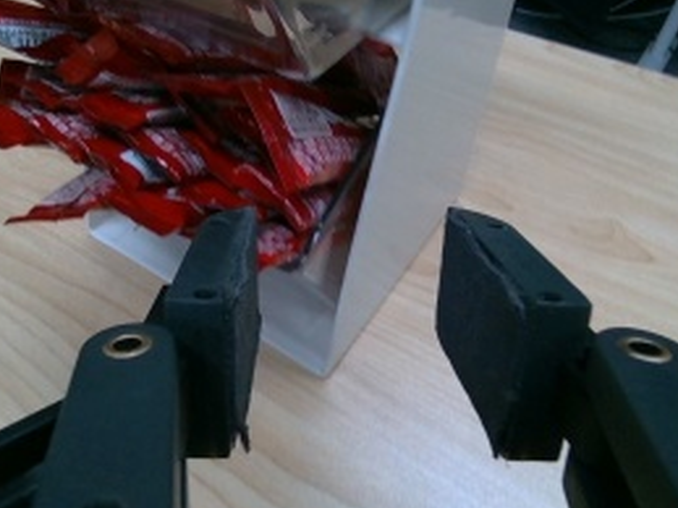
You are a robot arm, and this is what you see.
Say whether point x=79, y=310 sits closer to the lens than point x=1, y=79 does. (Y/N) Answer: N.
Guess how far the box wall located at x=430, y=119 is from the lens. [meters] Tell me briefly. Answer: Roughly 0.191 metres from the viewpoint.
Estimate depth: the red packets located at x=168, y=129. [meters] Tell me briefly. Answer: Depth: 0.167 metres.
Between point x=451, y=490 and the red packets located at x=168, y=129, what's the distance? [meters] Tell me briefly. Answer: Around 0.152 metres, point to point.
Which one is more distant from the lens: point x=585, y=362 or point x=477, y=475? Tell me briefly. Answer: Point x=477, y=475 is further away.
